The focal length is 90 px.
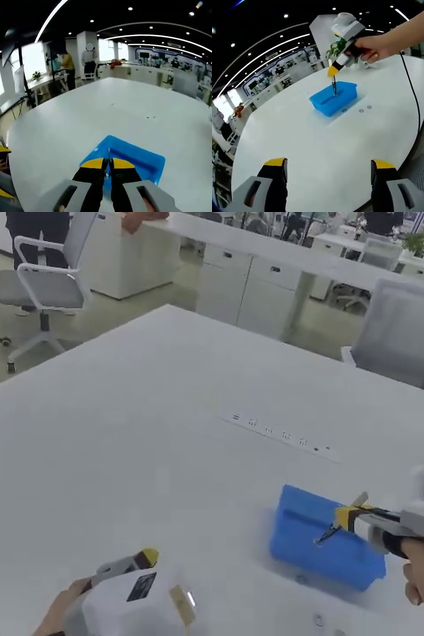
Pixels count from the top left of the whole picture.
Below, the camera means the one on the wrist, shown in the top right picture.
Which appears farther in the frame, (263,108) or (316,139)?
(263,108)

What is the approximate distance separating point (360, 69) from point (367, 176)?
70.6 centimetres

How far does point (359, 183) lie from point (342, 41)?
80.7 centimetres

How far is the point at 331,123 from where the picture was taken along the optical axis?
0.292 m

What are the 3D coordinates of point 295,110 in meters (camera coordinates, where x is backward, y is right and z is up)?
(-0.471, -0.118, -0.023)

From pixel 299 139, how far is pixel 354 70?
63.7 centimetres

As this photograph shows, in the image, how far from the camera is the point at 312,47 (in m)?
4.520

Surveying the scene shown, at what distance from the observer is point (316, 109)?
1.301 ft

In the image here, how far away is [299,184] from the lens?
160mm

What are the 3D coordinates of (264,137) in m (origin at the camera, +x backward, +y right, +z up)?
(-0.386, -0.270, -0.146)

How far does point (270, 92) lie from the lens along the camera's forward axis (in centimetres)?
234.9

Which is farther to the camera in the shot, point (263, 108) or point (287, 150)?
point (263, 108)

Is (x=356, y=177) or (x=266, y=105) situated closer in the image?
(x=356, y=177)

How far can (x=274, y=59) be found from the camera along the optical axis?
14.279ft

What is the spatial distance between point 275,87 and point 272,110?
215.5 cm

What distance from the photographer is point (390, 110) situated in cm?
22.8

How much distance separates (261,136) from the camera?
0.400m
